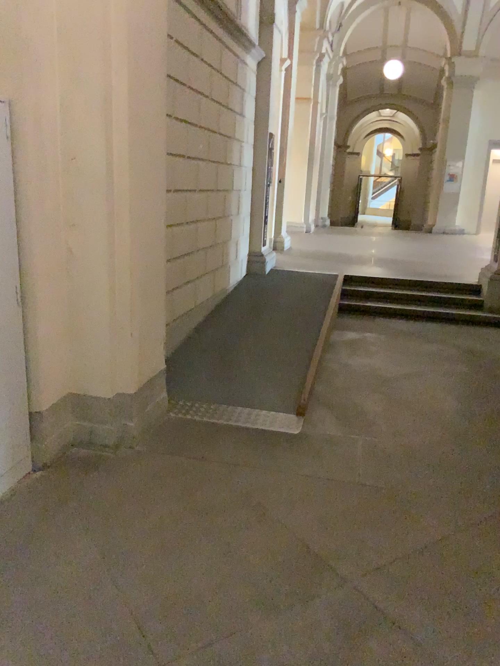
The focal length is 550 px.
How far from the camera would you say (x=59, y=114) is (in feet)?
9.23

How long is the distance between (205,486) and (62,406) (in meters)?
0.93

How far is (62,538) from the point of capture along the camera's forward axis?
96.2 inches

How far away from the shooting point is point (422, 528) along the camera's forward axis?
267 centimetres

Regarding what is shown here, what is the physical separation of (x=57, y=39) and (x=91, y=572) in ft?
8.10

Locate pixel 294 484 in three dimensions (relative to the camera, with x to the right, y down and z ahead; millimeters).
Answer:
(246, 862, 3012)

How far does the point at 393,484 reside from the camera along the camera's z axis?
3.05 metres

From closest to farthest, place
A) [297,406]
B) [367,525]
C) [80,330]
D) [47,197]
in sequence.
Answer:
1. [367,525]
2. [47,197]
3. [80,330]
4. [297,406]

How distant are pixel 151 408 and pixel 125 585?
1.59 m

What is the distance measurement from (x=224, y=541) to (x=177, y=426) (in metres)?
1.26

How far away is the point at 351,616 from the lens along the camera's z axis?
2105 millimetres

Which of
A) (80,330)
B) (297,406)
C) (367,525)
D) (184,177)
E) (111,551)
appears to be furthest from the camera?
(184,177)

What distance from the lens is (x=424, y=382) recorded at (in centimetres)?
470

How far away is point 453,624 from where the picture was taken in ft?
6.87

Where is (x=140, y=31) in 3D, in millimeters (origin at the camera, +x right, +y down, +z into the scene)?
(-558, -1516, 2848)

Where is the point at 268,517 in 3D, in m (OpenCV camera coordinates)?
(0.09, 0.93, 2.69)

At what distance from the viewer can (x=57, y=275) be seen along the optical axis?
9.87ft

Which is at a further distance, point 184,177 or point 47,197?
point 184,177

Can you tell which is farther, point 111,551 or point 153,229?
point 153,229

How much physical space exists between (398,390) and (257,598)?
104 inches

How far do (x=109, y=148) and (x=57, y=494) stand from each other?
70.6 inches

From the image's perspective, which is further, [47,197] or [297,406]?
[297,406]

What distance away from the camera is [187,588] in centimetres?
220
